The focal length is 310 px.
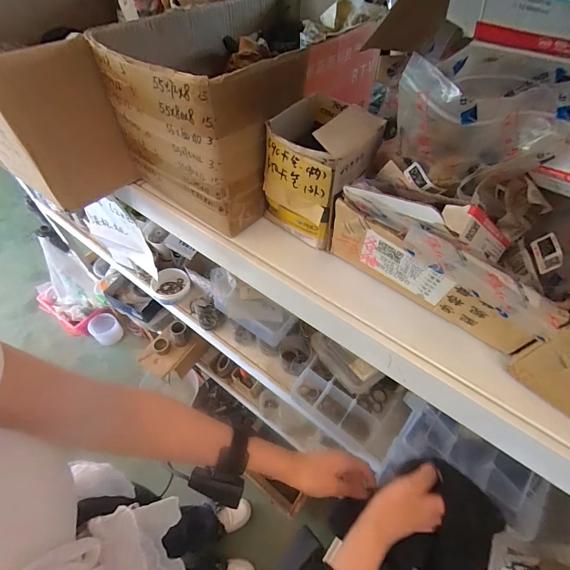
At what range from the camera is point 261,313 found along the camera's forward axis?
56.3cm

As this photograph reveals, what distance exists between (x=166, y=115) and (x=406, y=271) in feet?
0.907

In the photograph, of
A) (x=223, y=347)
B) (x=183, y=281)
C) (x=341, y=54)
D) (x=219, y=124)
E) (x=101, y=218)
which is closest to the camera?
(x=219, y=124)

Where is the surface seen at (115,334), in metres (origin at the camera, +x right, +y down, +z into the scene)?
(-0.789, 0.228, 1.441)

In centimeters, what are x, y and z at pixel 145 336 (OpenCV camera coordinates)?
(-64.6, 23.7, 143.4)

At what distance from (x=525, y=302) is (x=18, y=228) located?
231.5 centimetres

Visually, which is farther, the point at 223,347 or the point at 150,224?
the point at 150,224

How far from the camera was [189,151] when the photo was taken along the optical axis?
31.9 centimetres

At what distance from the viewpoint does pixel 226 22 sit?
0.458m

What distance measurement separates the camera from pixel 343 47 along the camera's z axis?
1.134 feet

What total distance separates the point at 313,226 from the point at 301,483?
0.317m

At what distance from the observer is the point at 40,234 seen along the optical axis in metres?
0.980

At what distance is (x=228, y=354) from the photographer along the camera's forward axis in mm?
704

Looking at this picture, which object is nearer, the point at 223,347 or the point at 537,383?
the point at 537,383

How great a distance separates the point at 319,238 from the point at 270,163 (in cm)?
10.2

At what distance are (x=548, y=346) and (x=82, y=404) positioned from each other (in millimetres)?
416

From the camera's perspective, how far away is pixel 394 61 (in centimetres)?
28.2

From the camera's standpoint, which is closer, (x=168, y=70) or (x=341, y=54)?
(x=168, y=70)

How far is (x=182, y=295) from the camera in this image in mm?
741

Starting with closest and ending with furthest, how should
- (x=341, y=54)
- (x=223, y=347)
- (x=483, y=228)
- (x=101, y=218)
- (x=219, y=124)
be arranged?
1. (x=483, y=228)
2. (x=219, y=124)
3. (x=341, y=54)
4. (x=101, y=218)
5. (x=223, y=347)

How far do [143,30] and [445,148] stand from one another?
1.212 ft

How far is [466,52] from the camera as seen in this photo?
0.670 feet

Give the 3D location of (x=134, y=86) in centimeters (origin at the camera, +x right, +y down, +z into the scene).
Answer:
(-14.5, -19.1, 29.8)
